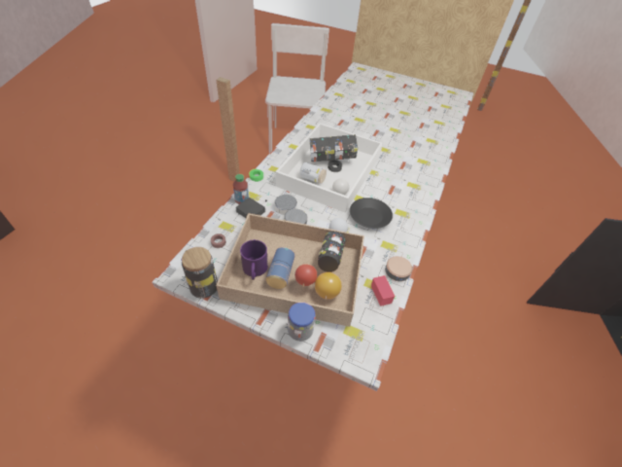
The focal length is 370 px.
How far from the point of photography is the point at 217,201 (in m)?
2.638

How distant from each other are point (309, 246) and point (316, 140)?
1.597ft

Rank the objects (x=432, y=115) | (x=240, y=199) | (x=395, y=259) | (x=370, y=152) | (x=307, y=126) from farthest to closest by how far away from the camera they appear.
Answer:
(x=432, y=115)
(x=307, y=126)
(x=370, y=152)
(x=240, y=199)
(x=395, y=259)

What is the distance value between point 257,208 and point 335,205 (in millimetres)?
295

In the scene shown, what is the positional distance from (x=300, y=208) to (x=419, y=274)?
48.11 inches

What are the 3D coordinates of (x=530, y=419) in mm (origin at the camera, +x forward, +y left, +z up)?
(1779, -1058, -899)

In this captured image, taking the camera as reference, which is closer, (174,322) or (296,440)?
(296,440)

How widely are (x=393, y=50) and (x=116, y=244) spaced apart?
2057mm

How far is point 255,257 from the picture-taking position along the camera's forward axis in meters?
1.220

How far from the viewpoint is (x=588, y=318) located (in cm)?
218.1

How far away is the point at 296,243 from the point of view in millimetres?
1276

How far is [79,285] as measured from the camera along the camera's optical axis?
6.937ft

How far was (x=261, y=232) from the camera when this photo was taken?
4.269ft

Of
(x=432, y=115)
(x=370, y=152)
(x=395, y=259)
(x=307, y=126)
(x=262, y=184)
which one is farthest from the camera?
(x=432, y=115)

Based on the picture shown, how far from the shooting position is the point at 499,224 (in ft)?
8.747

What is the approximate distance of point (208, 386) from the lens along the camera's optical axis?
1.788 m

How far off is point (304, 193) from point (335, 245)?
0.363 metres

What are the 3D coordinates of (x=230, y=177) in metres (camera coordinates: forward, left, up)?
(2.772, 0.603, 0.420)

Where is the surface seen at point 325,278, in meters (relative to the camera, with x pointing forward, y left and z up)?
(1.088, -0.042, -0.133)

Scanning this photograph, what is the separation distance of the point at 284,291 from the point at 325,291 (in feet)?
0.456

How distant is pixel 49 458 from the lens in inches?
61.16

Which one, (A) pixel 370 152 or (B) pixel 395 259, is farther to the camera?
(A) pixel 370 152

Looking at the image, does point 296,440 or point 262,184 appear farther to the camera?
point 296,440
